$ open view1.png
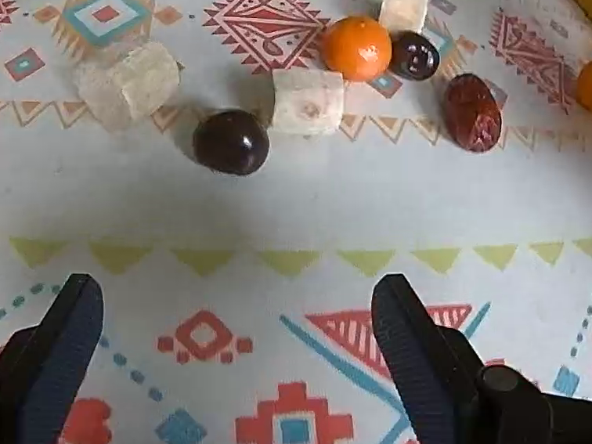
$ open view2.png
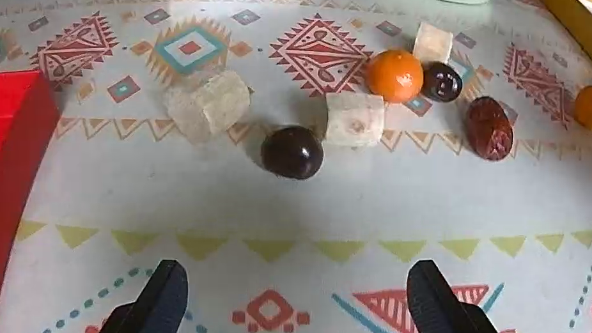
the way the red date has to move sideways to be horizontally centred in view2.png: left.
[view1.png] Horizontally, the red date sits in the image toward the right.
